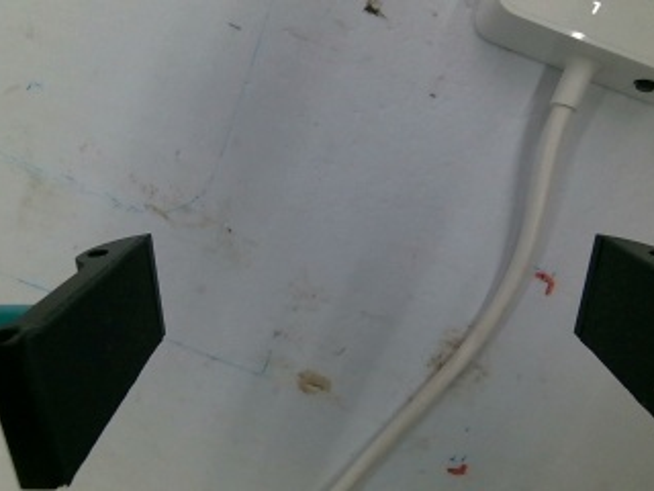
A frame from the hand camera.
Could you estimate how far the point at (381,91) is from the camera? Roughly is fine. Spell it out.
One hundred eighty-five millimetres
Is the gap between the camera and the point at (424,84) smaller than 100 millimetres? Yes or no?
No
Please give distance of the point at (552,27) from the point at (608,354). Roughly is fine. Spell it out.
One hundred thirteen millimetres
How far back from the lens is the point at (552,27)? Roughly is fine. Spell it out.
One hundred forty-nine millimetres
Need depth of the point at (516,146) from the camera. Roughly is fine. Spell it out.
One hundred eighty-four millimetres
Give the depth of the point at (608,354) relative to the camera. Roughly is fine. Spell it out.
Ninety-four millimetres
